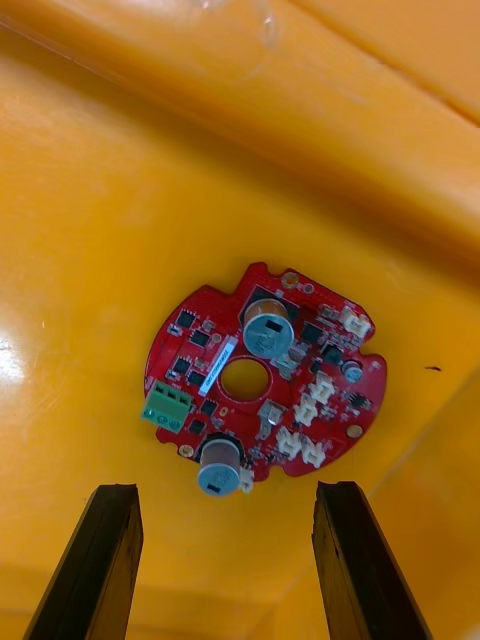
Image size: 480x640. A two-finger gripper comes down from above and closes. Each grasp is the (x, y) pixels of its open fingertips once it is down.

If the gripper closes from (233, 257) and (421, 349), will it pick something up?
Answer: No

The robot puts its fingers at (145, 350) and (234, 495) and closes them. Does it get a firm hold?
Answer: Yes

